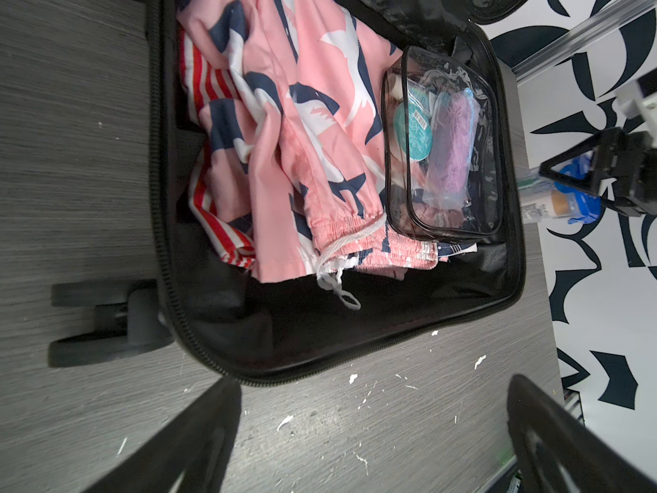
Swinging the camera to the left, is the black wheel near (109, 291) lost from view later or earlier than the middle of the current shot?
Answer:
later
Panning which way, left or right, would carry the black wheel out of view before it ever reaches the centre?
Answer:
right
